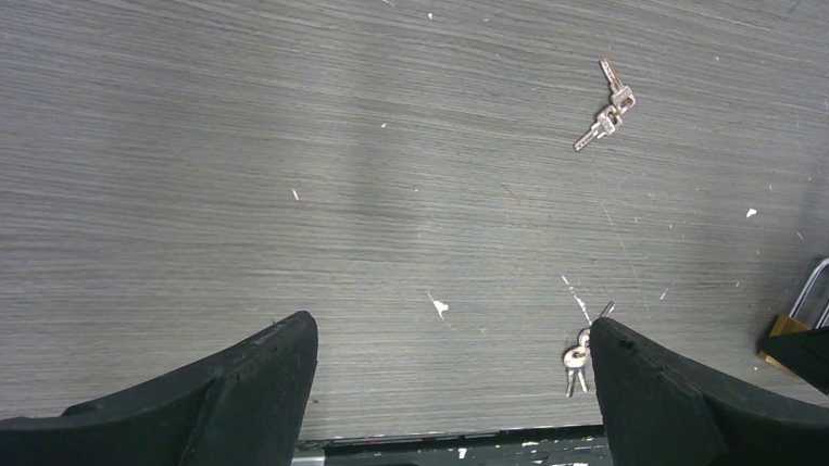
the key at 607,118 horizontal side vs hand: right
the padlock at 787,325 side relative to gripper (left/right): right
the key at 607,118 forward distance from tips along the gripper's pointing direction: 8.5 inches
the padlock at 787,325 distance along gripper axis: 5.8 inches
